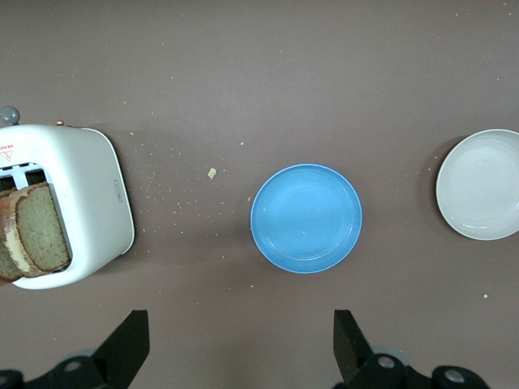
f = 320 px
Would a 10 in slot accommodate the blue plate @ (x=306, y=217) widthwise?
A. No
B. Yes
B
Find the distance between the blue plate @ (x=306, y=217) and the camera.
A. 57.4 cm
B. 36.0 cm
A
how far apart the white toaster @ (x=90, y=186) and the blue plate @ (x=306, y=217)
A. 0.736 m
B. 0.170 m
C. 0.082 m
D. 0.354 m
D
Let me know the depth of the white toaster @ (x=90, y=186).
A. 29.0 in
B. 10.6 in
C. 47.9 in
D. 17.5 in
D
